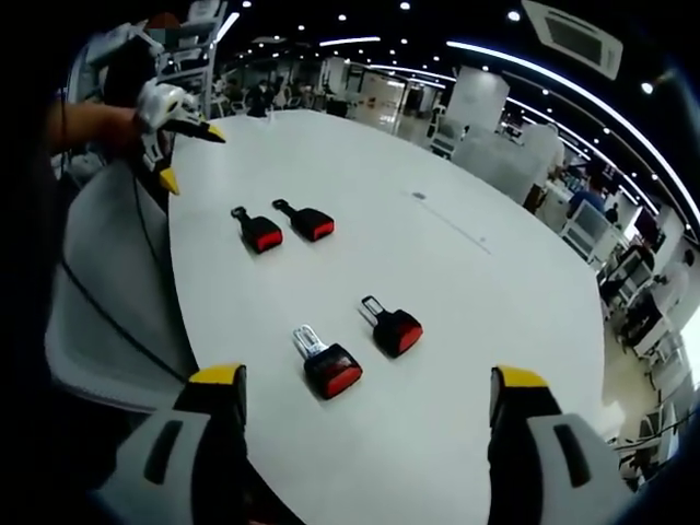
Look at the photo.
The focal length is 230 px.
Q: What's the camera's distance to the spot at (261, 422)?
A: 178 millimeters
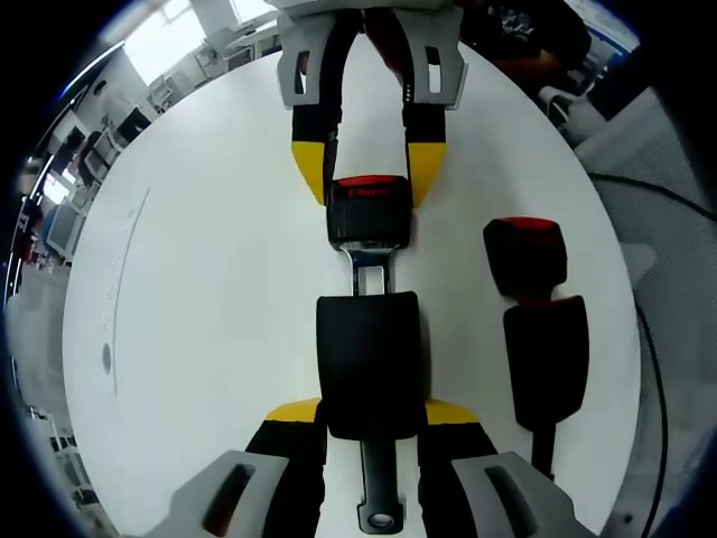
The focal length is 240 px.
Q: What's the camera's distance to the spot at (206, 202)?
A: 181 millimeters
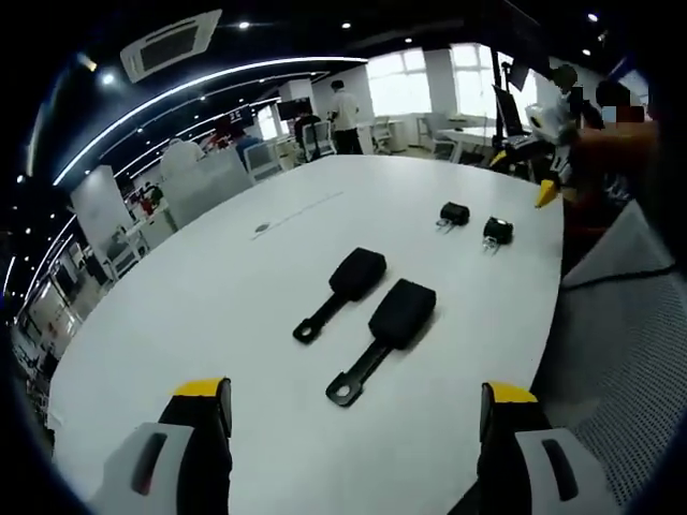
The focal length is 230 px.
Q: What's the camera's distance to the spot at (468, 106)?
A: 2508 millimeters
